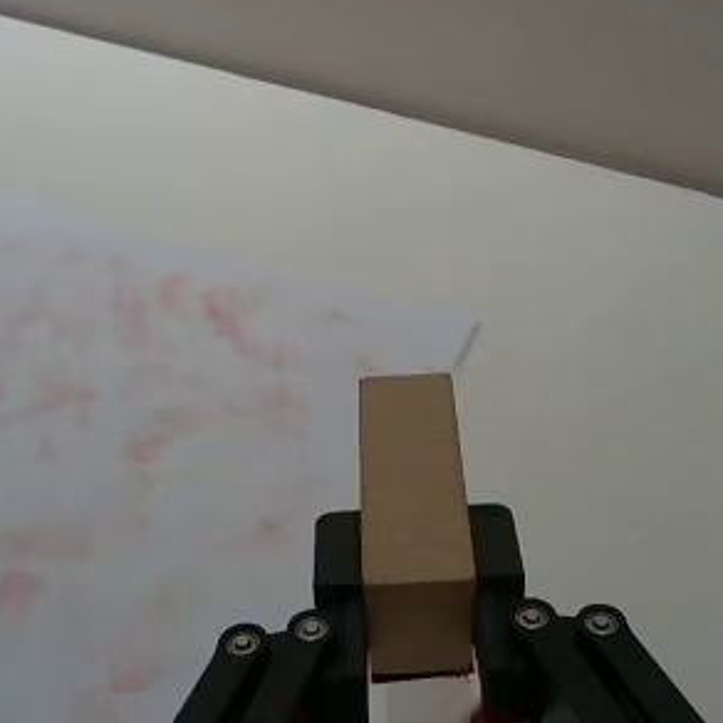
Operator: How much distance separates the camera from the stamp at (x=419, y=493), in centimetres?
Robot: 16.1
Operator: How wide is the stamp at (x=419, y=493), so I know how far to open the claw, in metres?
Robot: 0.017
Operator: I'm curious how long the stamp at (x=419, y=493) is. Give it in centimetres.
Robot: 5.0
